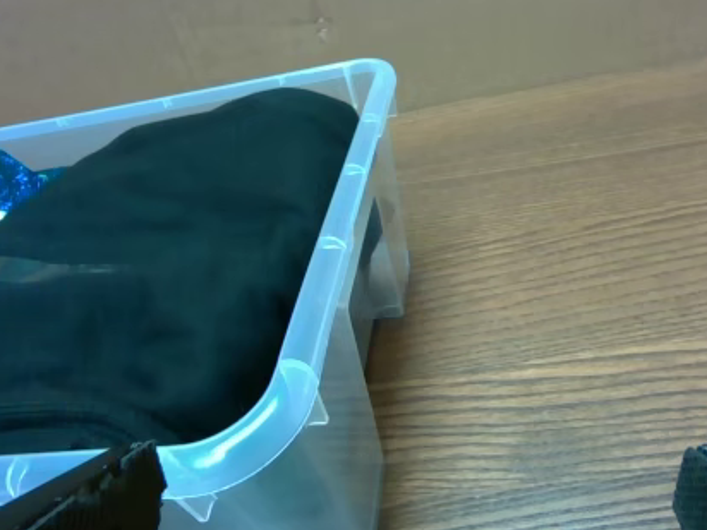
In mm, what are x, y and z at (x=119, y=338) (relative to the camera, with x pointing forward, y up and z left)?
(208, -26, 82)

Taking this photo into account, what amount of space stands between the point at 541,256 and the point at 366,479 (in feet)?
0.642

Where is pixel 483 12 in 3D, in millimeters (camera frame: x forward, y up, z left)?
(546, 253, -131)

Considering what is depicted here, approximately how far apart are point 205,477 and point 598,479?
0.593ft

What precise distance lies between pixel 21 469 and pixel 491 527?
178 millimetres

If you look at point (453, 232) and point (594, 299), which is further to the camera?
point (453, 232)

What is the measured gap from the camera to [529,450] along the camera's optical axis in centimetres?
25.8

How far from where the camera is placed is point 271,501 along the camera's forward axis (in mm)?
171

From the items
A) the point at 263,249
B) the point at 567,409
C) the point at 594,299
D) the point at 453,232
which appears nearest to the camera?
the point at 263,249

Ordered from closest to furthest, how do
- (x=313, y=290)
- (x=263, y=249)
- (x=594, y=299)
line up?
1. (x=313, y=290)
2. (x=263, y=249)
3. (x=594, y=299)

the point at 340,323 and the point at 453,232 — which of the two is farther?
the point at 453,232

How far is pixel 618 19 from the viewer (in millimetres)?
532

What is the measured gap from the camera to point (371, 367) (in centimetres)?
32.9

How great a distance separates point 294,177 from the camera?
0.821 ft

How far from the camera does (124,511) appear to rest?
88 millimetres

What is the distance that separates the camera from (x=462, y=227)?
0.412m

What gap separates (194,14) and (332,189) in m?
0.428

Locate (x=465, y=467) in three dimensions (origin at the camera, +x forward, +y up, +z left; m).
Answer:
(0.262, -0.097, -0.054)

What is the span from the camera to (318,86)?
1.166 feet

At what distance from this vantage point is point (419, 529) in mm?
245

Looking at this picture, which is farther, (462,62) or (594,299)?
(462,62)

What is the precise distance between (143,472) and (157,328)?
0.119 m

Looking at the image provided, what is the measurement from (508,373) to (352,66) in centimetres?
20.3
